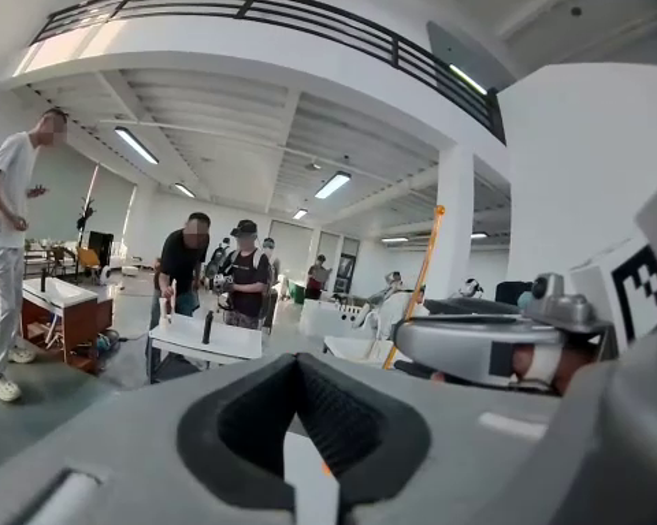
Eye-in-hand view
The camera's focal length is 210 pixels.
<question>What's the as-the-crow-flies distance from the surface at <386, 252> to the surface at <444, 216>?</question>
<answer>3.43 m</answer>
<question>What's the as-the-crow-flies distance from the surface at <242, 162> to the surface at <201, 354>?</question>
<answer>3.16 m</answer>
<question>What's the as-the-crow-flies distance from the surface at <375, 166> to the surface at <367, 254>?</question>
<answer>2.50 m</answer>
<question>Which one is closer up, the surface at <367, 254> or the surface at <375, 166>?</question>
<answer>The surface at <375, 166></answer>
